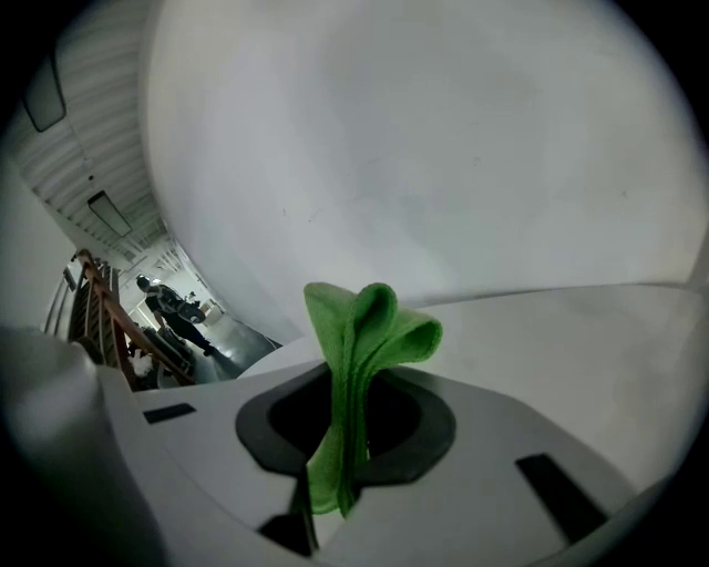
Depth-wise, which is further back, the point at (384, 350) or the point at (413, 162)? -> point at (413, 162)
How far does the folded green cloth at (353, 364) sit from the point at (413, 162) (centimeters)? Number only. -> 20.2
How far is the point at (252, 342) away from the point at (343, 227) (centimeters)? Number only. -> 226.2
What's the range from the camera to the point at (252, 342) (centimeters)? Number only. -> 189.7
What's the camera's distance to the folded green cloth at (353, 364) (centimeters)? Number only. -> 8.3
